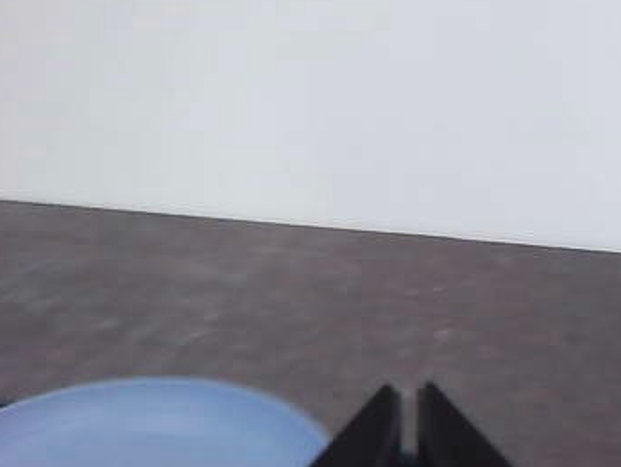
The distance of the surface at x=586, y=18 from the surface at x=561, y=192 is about 153 millimeters.
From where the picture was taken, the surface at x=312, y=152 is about 748 millimeters away.
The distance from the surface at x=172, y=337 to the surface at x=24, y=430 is 149 millimeters.
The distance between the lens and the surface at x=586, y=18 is 650 millimeters.
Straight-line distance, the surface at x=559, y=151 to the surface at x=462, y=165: 87 millimeters.
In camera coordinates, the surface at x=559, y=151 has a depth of 693 millimeters.
